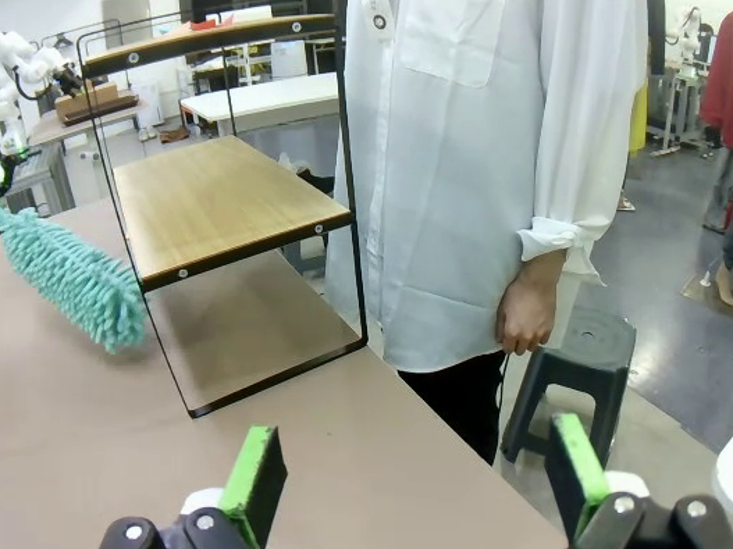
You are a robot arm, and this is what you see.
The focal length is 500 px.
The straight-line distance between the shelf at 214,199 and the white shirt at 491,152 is 0.32 m.
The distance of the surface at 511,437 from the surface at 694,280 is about 1.47 m.
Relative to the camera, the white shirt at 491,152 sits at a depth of 0.56 m.
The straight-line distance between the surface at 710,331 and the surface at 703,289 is 0.34 m.
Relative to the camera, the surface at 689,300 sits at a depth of 1.94 m.
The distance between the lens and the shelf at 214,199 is 0.53 m.
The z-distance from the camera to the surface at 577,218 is 0.54 m.
